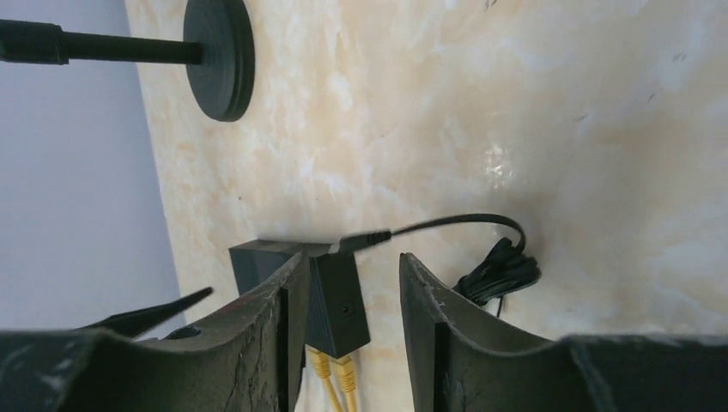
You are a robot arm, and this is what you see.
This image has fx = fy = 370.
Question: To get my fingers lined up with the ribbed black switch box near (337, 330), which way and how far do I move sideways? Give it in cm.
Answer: Should be 1.2 centimetres to the left.

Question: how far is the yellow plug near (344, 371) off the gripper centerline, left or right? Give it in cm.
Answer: About 0.9 centimetres to the left, I think.

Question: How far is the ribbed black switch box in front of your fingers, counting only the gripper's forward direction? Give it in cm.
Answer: 0.9 centimetres forward.

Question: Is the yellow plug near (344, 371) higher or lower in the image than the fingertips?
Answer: The yellow plug near (344, 371) is lower in the image.

